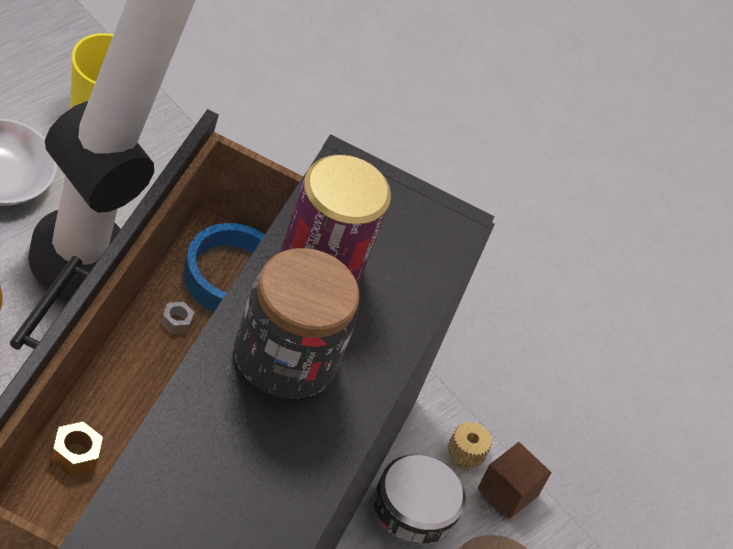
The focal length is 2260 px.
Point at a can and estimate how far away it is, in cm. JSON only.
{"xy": [340, 210], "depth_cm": 185.6}
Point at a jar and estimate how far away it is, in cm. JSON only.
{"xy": [297, 323], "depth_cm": 178.7}
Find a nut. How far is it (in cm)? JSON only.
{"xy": [175, 324], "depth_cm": 203.8}
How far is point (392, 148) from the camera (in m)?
3.373
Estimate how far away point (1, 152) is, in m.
2.328
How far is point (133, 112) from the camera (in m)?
2.066
